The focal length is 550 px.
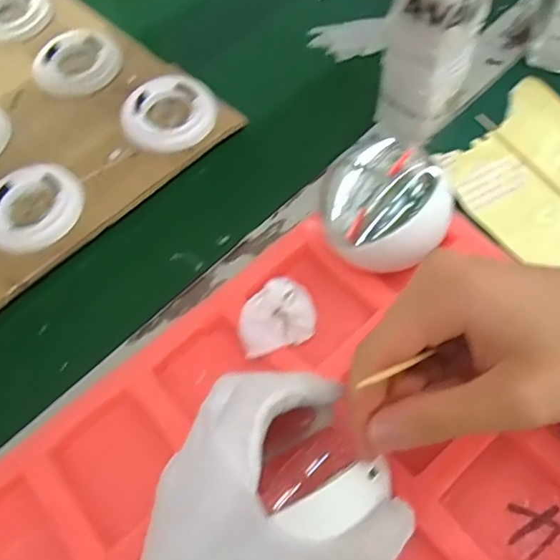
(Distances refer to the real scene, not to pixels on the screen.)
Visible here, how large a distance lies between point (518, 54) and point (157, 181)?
317 millimetres

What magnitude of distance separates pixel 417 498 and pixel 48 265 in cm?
28.6

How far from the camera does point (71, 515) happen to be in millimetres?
288

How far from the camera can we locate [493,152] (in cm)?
40.4

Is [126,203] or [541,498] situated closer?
[541,498]

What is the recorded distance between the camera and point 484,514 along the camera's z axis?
10.90 inches

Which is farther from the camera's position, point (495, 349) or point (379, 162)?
point (379, 162)

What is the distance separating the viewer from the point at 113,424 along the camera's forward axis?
0.305m

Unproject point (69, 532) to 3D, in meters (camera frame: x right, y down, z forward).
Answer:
(-0.107, 0.129, 0.283)

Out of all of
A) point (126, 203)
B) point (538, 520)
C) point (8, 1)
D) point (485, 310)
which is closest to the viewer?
point (485, 310)

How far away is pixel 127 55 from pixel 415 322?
0.387 meters

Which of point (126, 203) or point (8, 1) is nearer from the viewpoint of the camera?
point (126, 203)

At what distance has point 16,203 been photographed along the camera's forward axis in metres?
0.404

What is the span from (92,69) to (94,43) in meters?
0.032

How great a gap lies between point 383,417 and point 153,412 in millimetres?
145

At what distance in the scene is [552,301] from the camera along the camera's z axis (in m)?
0.202

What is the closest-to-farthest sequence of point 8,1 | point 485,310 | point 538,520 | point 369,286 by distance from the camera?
point 485,310 < point 538,520 < point 369,286 < point 8,1

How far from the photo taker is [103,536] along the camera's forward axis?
0.282 m

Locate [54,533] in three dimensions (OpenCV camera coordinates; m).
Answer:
(-0.115, 0.130, 0.283)

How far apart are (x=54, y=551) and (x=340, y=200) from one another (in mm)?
232

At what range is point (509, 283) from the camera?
20.1 cm

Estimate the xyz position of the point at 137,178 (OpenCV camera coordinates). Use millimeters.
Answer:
(-107, -77, 420)

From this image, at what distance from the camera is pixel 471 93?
1.452ft
